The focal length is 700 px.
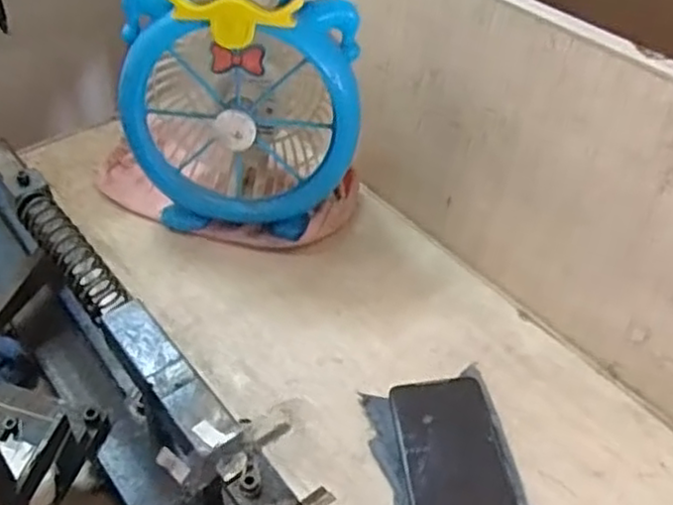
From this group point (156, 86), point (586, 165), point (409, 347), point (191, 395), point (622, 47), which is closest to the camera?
point (191, 395)

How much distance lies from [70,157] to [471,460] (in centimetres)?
60.5

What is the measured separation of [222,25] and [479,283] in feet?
1.168

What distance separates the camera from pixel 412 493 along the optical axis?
1.763ft

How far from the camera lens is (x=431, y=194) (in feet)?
2.463

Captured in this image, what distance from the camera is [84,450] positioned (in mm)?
489

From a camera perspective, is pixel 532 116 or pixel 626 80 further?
pixel 532 116

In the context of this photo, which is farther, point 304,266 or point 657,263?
point 304,266

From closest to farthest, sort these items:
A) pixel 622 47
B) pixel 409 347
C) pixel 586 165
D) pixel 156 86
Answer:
pixel 622 47 < pixel 586 165 < pixel 409 347 < pixel 156 86

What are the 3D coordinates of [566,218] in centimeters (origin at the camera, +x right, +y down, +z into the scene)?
(20.1, -2.9, 63.7)

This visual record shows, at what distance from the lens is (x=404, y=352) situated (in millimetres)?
660

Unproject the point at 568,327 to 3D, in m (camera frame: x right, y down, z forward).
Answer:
(0.217, 0.072, 0.675)

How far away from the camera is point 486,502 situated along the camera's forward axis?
52.9 cm

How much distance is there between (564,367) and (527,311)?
7.1cm

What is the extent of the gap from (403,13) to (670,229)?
0.312 meters

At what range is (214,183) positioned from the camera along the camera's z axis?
797 millimetres

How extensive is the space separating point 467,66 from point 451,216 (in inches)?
6.20

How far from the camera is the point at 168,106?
2.500ft

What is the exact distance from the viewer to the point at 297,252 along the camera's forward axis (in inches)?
29.21

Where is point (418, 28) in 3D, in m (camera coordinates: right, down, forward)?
(0.077, -0.212, 0.682)

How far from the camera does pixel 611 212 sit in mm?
597

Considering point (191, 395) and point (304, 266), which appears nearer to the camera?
point (191, 395)

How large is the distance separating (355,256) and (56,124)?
78.5 centimetres
